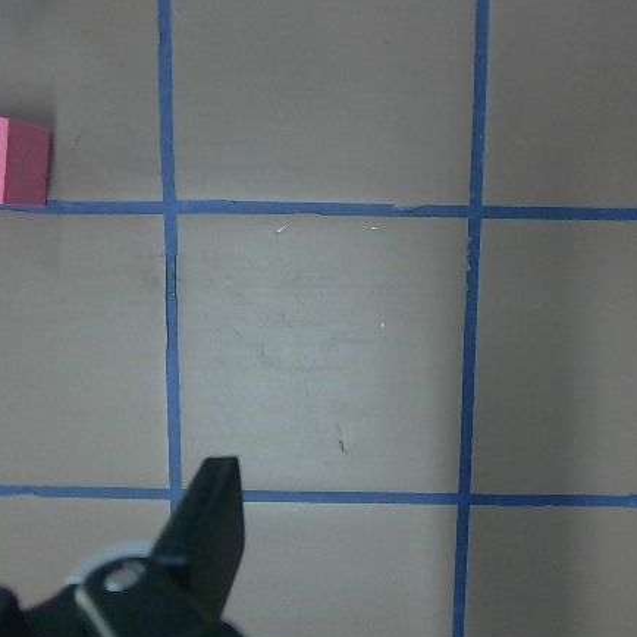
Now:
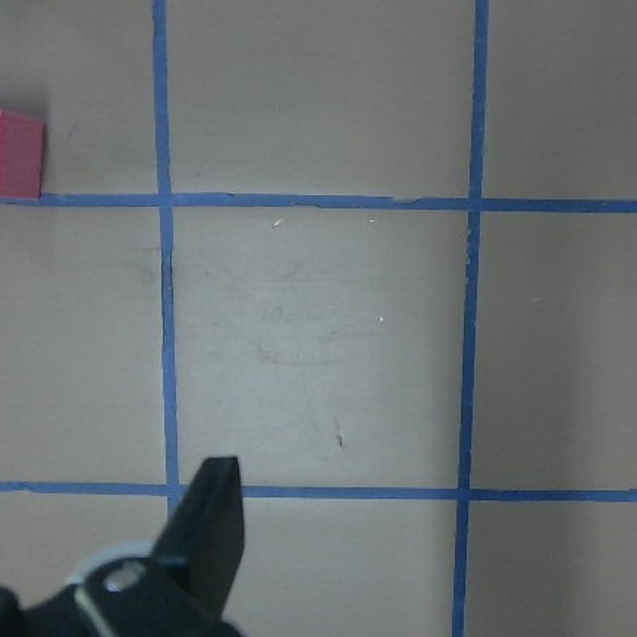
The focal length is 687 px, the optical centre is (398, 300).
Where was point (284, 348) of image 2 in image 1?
[286, 354]
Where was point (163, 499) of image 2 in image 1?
[166, 503]
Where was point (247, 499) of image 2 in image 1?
[248, 503]
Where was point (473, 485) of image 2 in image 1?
[474, 490]
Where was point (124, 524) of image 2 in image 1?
[127, 528]
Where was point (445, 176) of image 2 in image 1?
[446, 184]
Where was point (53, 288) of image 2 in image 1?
[58, 294]
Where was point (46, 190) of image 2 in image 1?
[52, 197]
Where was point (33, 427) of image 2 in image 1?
[37, 432]
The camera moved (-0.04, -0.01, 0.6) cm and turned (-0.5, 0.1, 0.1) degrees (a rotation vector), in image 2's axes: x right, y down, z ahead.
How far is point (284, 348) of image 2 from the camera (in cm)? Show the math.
Same point in image 1: (286, 354)
Lens distortion: small
Corrected for the turn = (286, 354) rotated by (0.5, -0.1, -0.1) degrees = (285, 348)
Disparity in x = 285 − 284 = 1 px, too small to triangulate
Estimated depth ≈ 54.9 cm
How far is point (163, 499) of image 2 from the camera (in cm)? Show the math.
Same point in image 1: (166, 503)
Lens distortion: small
Corrected for the turn = (166, 503) rotated by (0.5, -0.1, -0.1) degrees = (166, 497)
Disparity in x = 166 − 163 = 3 px, too small to triangulate
Estimated depth ≈ 56.8 cm
